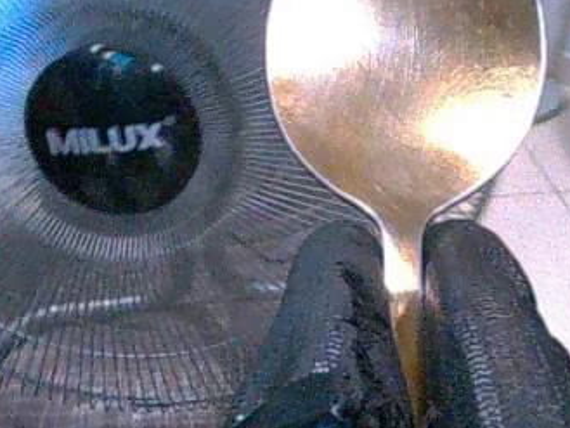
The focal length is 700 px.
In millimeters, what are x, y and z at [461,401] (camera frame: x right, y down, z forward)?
(16, 17, 62)

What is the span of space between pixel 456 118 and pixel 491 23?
0.65 inches

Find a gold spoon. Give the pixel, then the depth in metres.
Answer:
[404, 35], 0.113 metres

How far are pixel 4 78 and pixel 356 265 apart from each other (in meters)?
0.32

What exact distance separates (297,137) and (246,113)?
236 mm

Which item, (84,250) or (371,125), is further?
(84,250)

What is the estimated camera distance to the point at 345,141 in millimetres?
112

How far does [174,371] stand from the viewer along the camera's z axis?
0.43 m

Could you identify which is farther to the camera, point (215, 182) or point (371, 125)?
point (215, 182)

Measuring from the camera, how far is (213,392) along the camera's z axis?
1.431 feet

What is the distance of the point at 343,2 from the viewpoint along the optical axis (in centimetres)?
11.3

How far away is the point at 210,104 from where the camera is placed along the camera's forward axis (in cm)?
34.6

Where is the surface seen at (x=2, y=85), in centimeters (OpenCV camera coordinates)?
(-13.7, -6.3, 35.3)

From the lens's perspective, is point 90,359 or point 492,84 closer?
point 492,84

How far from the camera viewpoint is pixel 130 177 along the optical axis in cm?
35.9

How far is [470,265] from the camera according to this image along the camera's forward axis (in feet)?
0.25

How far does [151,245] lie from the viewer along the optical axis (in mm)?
387
